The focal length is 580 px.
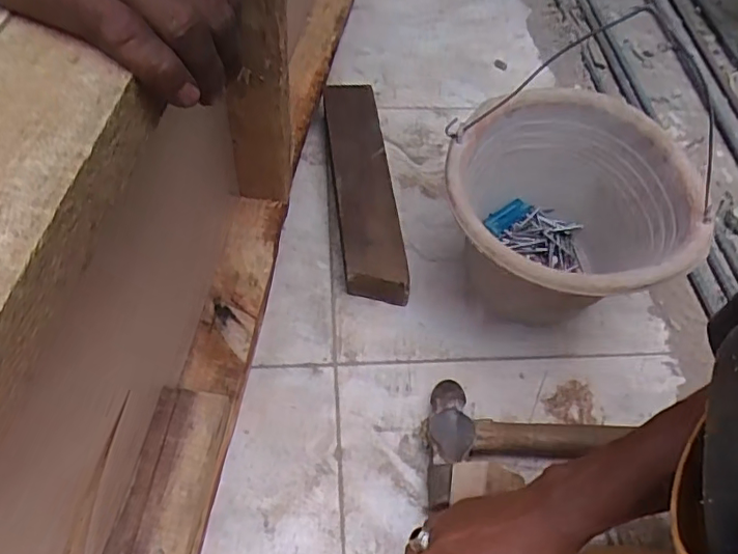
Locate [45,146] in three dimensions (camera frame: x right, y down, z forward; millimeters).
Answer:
(-116, -47, 208)

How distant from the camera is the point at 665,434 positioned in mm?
409

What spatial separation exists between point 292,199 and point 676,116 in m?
0.570

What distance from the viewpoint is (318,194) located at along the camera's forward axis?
734 mm

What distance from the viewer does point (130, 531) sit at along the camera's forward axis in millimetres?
441

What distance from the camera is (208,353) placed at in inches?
22.27

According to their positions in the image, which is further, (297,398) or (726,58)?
(726,58)

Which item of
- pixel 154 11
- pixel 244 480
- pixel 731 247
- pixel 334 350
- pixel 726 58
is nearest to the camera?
pixel 154 11

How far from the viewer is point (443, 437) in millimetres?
539

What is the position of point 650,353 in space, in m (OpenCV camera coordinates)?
(0.308, 0.083, 0.637)

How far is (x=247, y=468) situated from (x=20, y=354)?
0.389 meters

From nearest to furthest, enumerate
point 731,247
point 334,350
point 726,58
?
point 334,350, point 731,247, point 726,58

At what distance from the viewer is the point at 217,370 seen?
55.5 centimetres

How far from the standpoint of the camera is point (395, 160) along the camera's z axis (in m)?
0.778

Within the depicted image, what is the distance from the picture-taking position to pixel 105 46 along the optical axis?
0.749 feet

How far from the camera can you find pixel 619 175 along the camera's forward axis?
24.68 inches

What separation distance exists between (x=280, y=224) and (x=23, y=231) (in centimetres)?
48.0

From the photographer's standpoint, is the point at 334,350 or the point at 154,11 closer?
the point at 154,11

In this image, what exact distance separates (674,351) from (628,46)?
52.4 cm

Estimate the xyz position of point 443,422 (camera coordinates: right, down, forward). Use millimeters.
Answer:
(69, 136, 543)

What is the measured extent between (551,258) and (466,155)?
0.651 feet

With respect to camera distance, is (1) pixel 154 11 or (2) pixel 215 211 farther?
(2) pixel 215 211

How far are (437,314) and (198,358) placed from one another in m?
0.257
